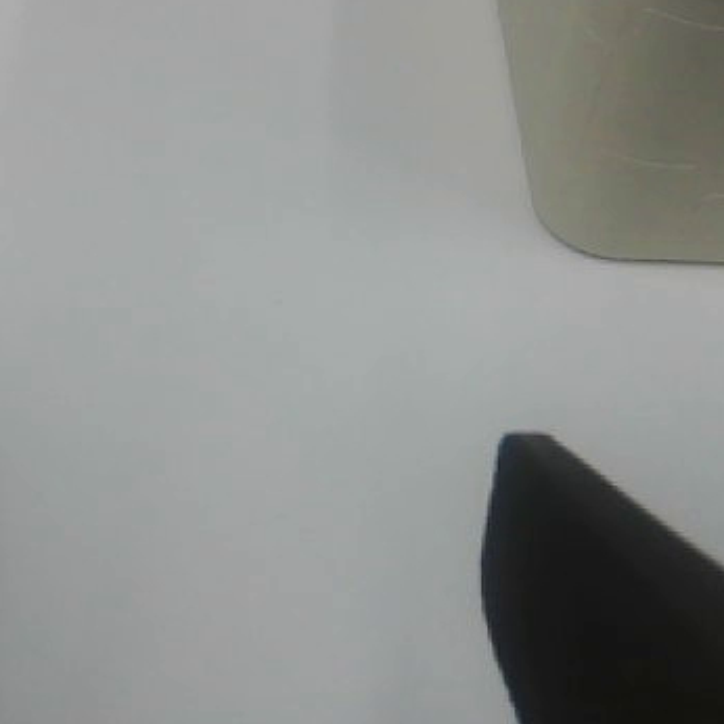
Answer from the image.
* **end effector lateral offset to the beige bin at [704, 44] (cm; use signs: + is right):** +15.7
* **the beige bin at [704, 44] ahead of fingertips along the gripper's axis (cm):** 23.5
